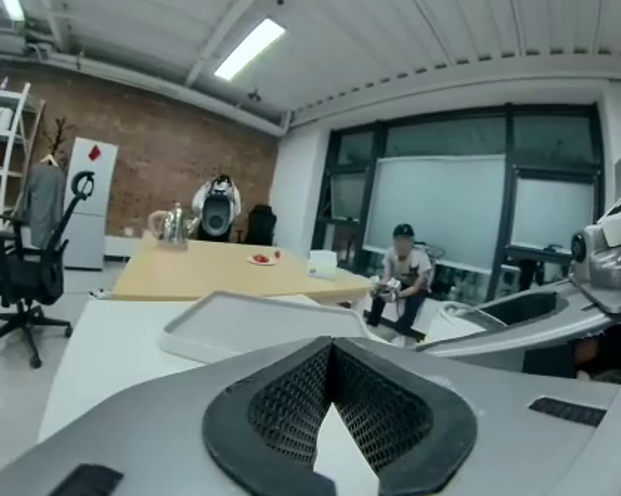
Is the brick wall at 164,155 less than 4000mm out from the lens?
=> yep
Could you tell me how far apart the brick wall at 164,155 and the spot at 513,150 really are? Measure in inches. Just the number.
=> 175.3
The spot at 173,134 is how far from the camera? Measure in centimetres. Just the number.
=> 288.3
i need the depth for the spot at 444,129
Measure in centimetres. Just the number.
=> 224.0
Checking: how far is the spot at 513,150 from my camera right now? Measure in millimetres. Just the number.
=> 1623
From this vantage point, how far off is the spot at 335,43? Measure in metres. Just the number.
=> 1.792
